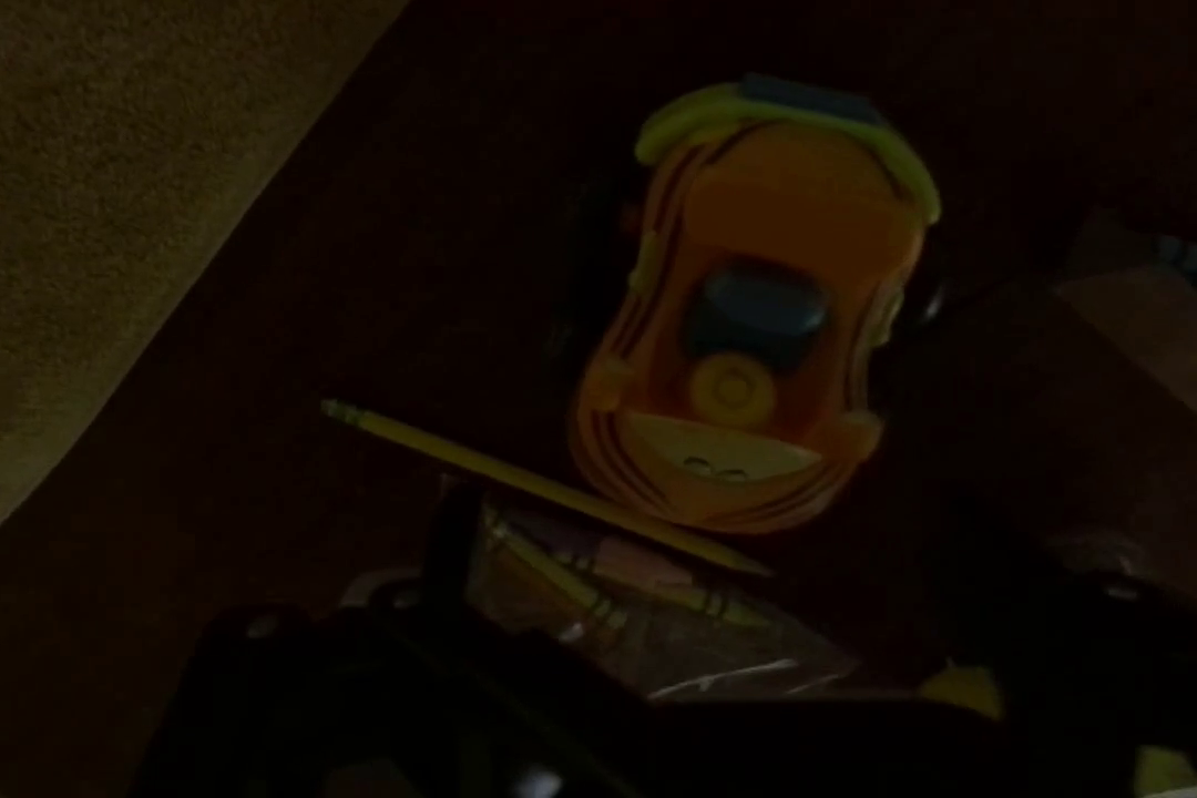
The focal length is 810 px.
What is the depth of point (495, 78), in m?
0.218
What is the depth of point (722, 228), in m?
0.172
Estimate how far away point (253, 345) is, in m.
0.280
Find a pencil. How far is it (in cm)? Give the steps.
Pixel: (365, 419)
Endpoints: (321, 404), (770, 573)
Size in pixels = sqrt((770 - 321)^2 + (573 - 404)^2) = 480 px
True size ≈ 17.0 cm
Distance = focal length * true size / size in pixels = 810 * 17.0 / 480 = 28.7 cm
